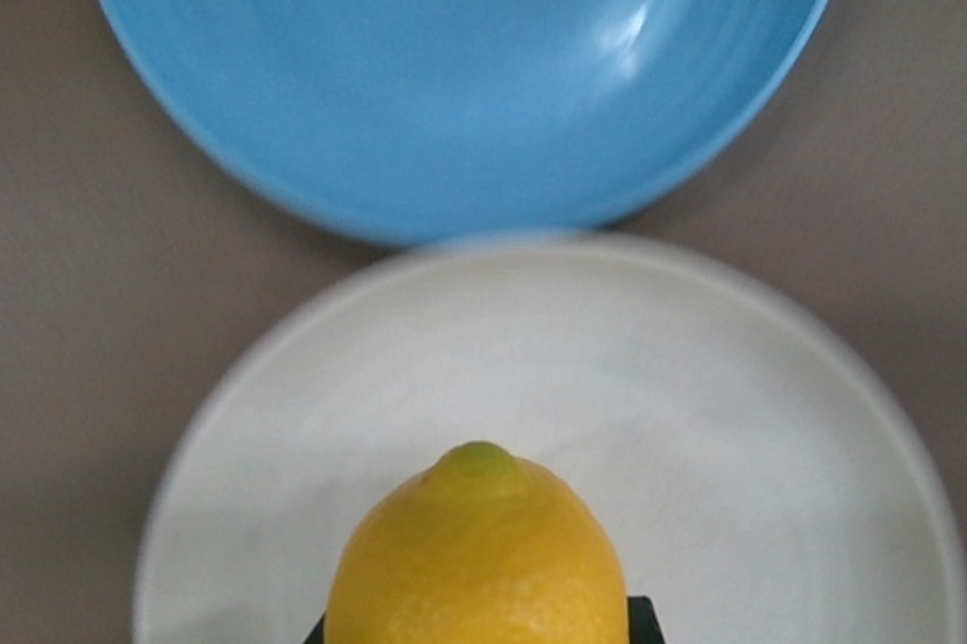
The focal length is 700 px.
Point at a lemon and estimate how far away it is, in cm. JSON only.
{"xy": [478, 635], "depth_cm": 11.9}
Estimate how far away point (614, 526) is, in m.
0.209
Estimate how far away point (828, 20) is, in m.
0.202
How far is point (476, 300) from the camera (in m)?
0.193
